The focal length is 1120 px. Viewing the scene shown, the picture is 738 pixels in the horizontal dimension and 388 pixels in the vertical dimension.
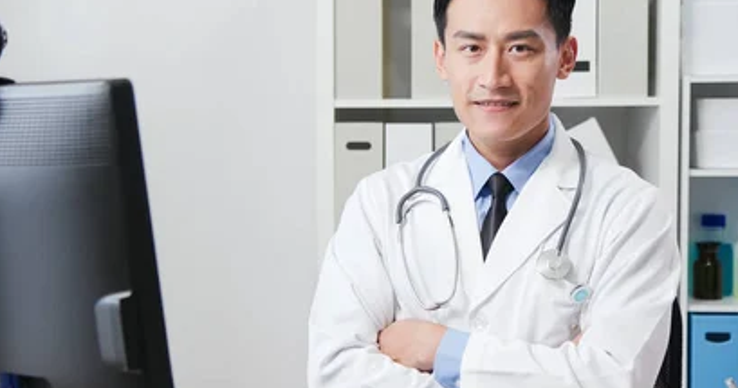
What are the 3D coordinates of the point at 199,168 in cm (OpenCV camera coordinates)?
(-48, -7, 313)

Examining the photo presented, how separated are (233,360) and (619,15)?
142 cm

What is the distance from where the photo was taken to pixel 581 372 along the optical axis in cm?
160

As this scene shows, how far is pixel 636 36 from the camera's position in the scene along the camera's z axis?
8.77 ft

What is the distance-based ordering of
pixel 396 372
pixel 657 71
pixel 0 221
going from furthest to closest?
pixel 657 71, pixel 396 372, pixel 0 221

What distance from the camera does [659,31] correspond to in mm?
2682

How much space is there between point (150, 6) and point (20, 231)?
225 centimetres

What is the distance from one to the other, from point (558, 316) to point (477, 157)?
0.99 ft

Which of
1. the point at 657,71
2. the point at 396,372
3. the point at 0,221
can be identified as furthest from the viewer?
the point at 657,71

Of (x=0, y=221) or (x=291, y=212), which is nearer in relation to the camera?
(x=0, y=221)

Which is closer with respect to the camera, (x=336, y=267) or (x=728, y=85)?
(x=336, y=267)

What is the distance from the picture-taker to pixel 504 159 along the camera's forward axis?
6.13 ft

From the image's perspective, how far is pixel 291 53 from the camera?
3.08 m

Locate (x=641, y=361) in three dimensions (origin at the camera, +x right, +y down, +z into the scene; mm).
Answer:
(395, 244, 1636)

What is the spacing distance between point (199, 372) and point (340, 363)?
5.11 feet

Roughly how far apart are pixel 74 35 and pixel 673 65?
1601mm

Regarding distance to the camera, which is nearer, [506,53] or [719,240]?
[506,53]

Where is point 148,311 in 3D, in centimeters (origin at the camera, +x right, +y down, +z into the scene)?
(-17, 9, 85)

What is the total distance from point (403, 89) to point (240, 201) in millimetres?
553

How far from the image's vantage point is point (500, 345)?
5.32ft

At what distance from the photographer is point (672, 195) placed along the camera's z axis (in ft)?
8.91

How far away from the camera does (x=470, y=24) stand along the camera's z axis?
180 centimetres

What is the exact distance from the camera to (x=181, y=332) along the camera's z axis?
317 cm
